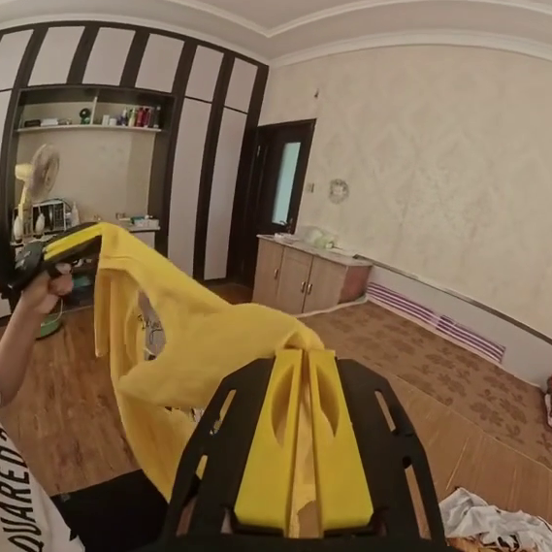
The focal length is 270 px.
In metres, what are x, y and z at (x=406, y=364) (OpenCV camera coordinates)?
(0.818, 0.515, 1.507)

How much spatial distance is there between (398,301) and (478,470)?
5.997 feet

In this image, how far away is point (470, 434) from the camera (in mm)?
926

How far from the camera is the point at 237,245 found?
4.055m

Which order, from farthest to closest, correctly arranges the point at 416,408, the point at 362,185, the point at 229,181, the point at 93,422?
1. the point at 229,181
2. the point at 362,185
3. the point at 93,422
4. the point at 416,408

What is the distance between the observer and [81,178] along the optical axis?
2.877 m

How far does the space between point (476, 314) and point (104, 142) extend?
4.420m

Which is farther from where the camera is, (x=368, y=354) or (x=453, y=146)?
(x=453, y=146)

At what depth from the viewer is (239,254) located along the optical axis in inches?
160.37

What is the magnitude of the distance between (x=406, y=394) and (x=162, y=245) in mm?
3217

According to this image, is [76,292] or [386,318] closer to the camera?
[386,318]

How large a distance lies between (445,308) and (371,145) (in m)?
1.787

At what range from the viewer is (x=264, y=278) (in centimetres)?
317.3

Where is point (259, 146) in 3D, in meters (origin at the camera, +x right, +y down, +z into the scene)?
(-0.255, -1.907, 3.879)

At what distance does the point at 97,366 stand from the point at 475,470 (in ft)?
8.612

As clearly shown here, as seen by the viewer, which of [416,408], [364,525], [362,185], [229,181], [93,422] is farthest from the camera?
[229,181]

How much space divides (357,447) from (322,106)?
3.702m

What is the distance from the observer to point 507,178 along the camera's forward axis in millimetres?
1743

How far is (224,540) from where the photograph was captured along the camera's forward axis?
3.7cm

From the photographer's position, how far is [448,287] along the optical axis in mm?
2151

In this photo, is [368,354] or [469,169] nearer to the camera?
[368,354]

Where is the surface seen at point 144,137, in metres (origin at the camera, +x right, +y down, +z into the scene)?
(-1.707, -1.903, 3.256)

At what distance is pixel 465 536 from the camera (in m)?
0.398
